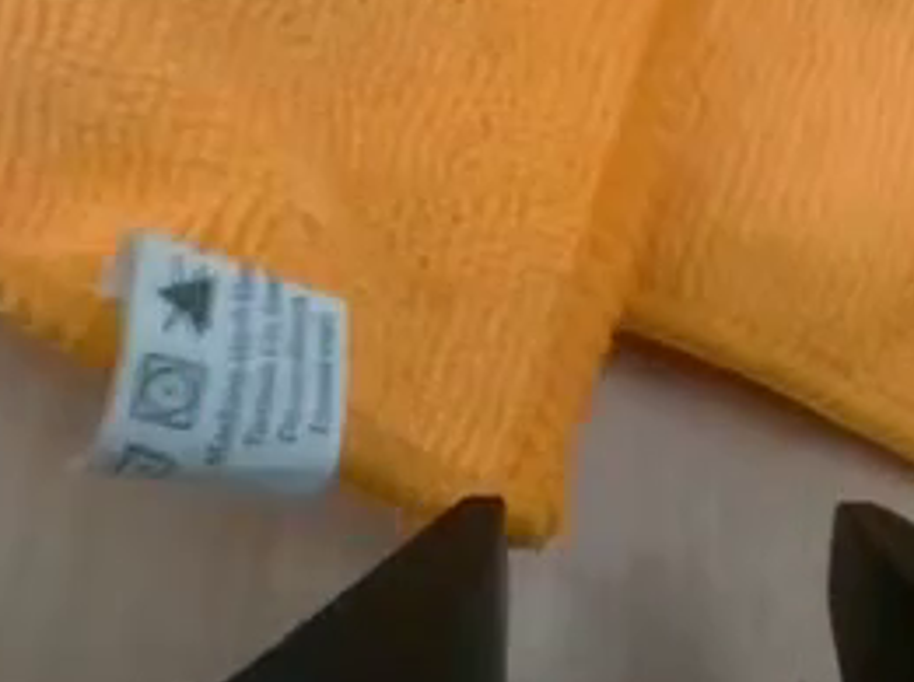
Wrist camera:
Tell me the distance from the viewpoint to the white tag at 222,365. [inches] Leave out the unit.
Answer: 4.2
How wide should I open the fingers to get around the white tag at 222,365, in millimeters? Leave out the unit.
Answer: 20
